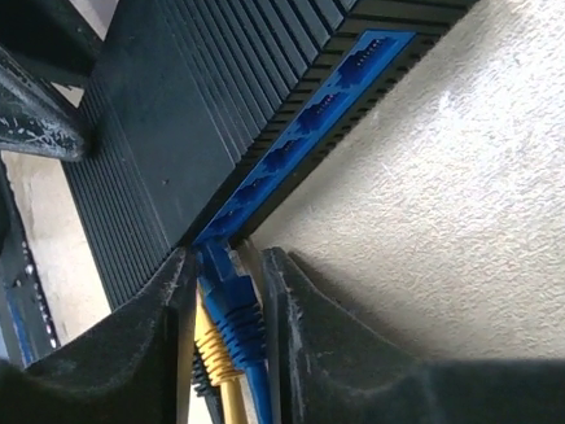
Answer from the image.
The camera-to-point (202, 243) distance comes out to 14.5 centimetres.
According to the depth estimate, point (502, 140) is 10.0 centimetres from the camera.
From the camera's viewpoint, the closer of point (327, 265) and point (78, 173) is point (327, 265).
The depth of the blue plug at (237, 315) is 14.1 centimetres.
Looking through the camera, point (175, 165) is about 13.6 centimetres away.
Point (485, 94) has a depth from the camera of 10.1 centimetres.
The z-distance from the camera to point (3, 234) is 37.6 centimetres.
